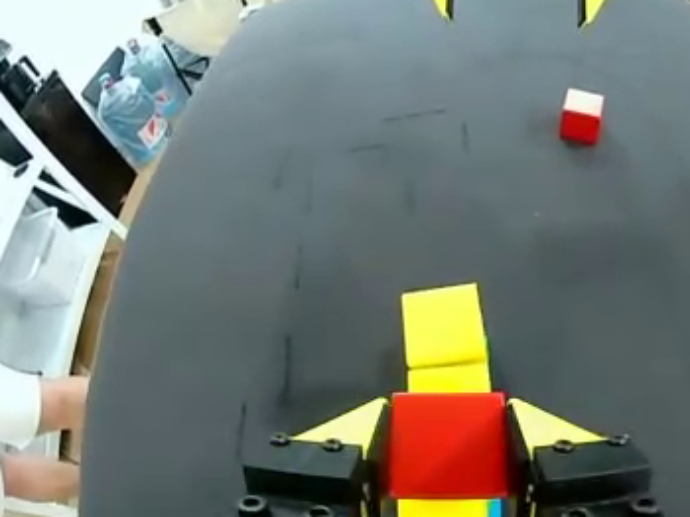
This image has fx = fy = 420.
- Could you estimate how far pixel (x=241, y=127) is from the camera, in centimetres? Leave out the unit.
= 42.4
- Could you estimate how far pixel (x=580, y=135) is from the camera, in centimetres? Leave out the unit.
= 27.1
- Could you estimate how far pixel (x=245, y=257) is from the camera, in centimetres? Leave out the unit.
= 32.8
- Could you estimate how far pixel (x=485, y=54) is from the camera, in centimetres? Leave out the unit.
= 36.6
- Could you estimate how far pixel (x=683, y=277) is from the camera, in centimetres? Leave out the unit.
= 20.0
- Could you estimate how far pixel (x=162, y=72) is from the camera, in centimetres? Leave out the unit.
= 176.2
